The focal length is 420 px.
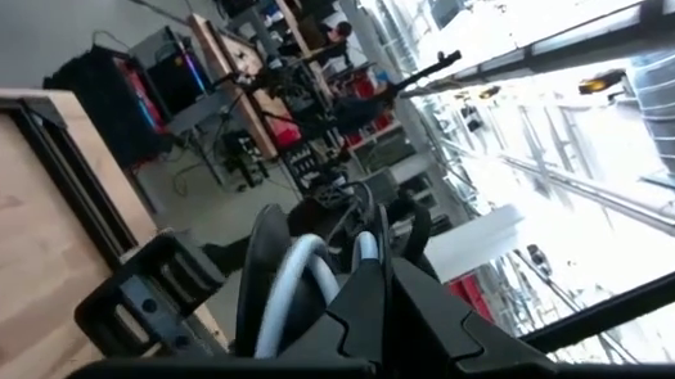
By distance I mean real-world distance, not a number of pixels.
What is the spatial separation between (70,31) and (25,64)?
21.04 inches

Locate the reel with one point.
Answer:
(271, 278)

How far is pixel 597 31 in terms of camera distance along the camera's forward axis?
196.6cm

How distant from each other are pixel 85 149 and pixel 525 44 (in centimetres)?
294.9

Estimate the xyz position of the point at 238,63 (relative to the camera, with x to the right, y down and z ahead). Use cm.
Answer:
(-53.8, -68.4, 228.8)

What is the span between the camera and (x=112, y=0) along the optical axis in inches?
114.27

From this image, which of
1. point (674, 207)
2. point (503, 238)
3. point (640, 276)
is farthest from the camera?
point (503, 238)

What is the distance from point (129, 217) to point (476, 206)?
16.712 ft

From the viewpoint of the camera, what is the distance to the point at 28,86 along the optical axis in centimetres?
178.9

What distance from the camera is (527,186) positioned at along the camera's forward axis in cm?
510.1

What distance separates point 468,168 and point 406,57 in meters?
1.605

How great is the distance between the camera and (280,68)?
8.075ft

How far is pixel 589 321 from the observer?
64.6cm

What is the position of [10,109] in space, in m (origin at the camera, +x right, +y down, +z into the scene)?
(-0.522, -0.127, 0.667)

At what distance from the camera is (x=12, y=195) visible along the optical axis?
23.62 inches

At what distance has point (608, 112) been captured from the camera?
3.329 m

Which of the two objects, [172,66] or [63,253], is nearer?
[63,253]

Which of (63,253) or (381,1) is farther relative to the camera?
(381,1)
